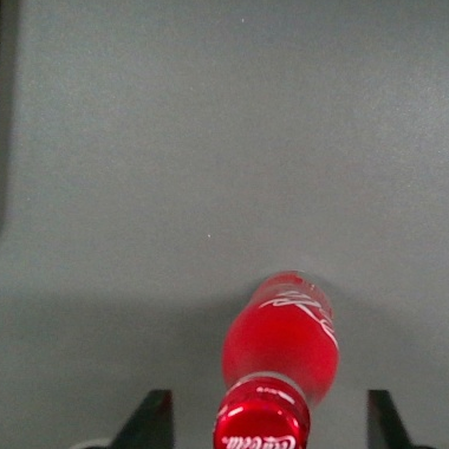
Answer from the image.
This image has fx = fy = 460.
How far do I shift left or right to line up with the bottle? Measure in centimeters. It comes to 0.5 centimetres to the right.
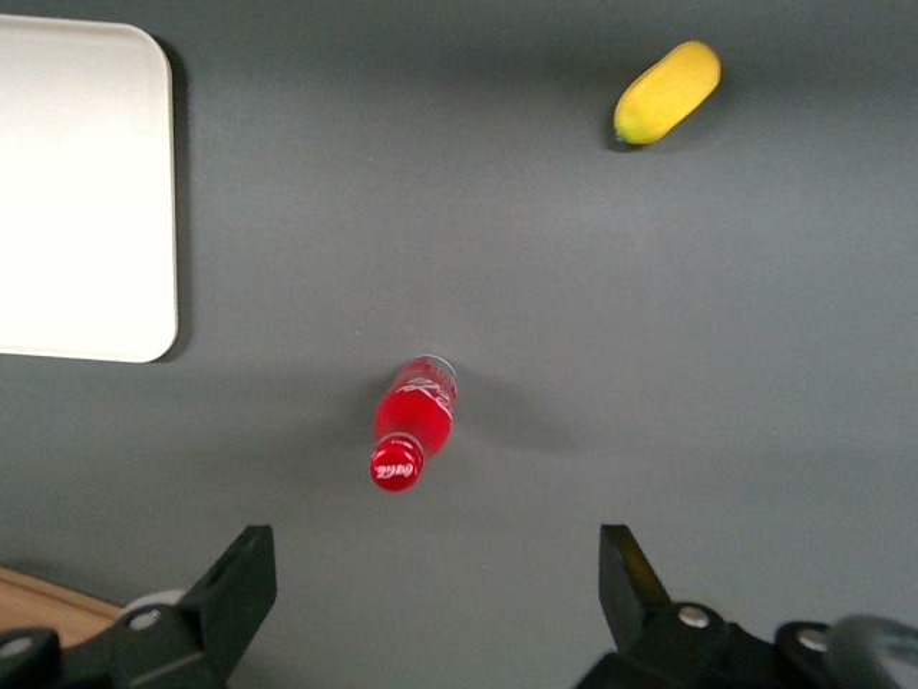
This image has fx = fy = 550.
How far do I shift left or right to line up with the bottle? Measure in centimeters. It comes to 2.4 centimetres to the left.
